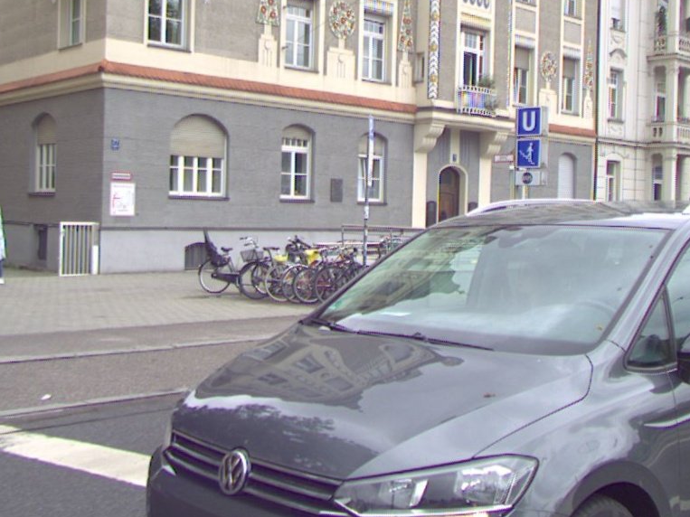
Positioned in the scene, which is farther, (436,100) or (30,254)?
(436,100)

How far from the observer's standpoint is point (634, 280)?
3493mm

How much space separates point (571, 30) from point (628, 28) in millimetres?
4419

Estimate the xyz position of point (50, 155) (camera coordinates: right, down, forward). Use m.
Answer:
(-8.25, -2.77, 24.40)

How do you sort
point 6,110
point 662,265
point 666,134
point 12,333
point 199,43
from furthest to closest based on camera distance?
1. point 666,134
2. point 6,110
3. point 199,43
4. point 12,333
5. point 662,265

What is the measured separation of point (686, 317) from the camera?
13.5 feet

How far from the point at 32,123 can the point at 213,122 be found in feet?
17.5

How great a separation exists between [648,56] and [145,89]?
26.0 metres

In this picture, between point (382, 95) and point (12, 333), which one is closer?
point (12, 333)

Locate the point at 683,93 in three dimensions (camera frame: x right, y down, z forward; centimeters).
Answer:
(1456, -692, 3988)

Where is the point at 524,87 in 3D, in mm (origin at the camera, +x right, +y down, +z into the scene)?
(6827, -6366, 34814)

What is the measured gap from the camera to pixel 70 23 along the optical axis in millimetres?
23501

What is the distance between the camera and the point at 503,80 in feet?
104

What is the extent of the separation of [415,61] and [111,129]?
11623mm

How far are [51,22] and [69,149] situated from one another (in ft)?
11.8

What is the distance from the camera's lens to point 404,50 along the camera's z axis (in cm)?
2912

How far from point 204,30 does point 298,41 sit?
3.60m

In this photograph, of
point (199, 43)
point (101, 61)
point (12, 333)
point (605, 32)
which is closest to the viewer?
point (12, 333)

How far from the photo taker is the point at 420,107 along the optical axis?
29381 mm

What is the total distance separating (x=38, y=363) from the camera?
8.71 metres

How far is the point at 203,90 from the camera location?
23599 millimetres

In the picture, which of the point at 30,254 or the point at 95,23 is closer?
the point at 95,23

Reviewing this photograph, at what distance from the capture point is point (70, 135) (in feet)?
75.6
